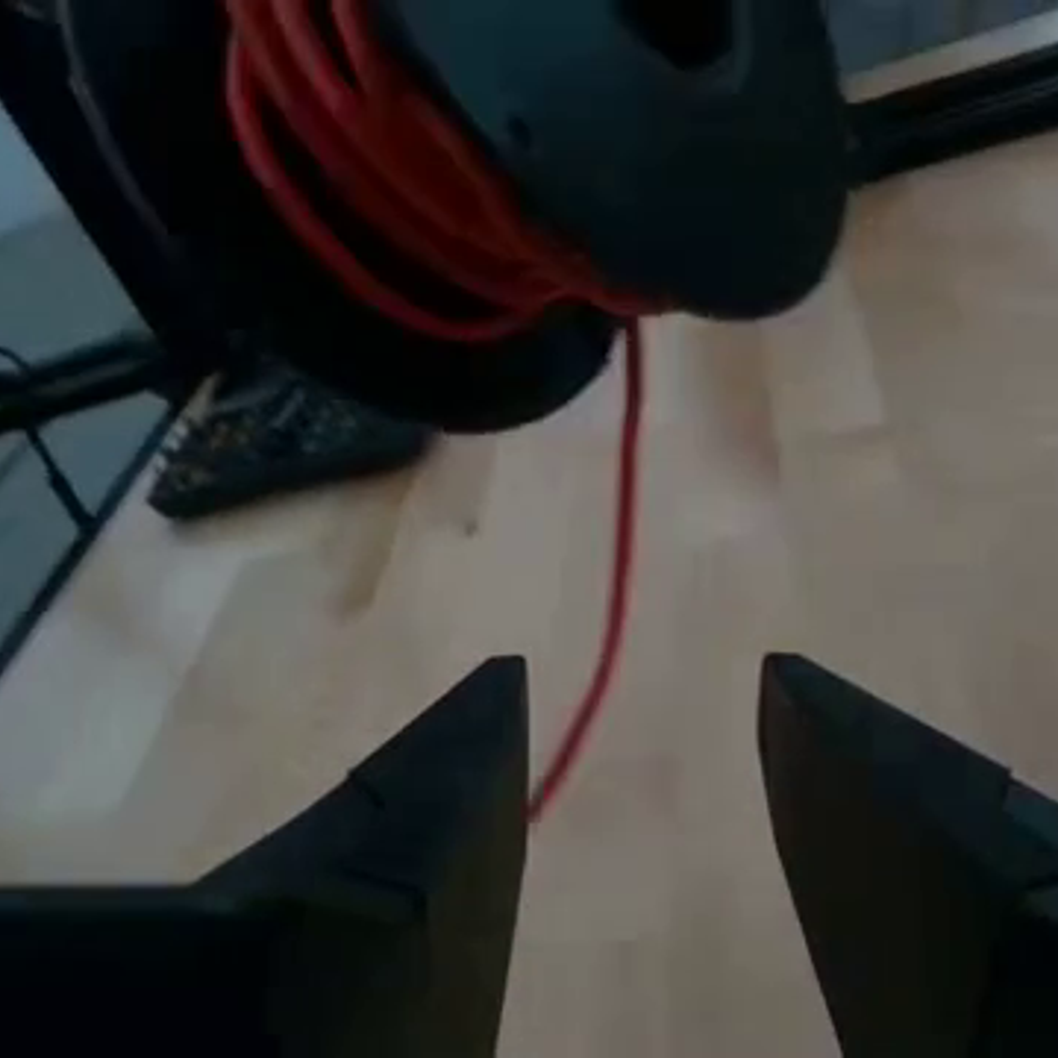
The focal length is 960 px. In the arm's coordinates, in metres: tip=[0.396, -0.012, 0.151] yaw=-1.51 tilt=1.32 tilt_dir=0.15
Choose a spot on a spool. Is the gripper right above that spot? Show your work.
Spool: pixel (515, 148)
Going straight down, the gripper lands at: (644, 695)
Offset right in the picture ~ 0.006 m, after correcting for the viewing angle (in raw pixels, the point is left of the landing spot)
Offset up in the picture ~ -0.002 m
Picture right, in the arm's axes = (cos(yaw), sin(yaw)) = (cos(-1.51), sin(-1.51)) = (0.061, -0.998)
Picture up, in the arm's axes = (-sin(yaw), cos(yaw)) = (0.998, 0.061)
Move = offset right * picture right + offset up * picture up = 0.006 * (0.061, -0.998) + (-0.002) * (0.998, 0.061) = (-0.002, -0.006) m
Target = tip + move = (0.396, -0.012) + (-0.002, -0.006) = (0.394, -0.018) m
Distance to move = sqrt((-0.002)**2 + (-0.006)**2) = 0.006 m
Lined up (within 0.02 m)? 0.006 < 0.02, so yes
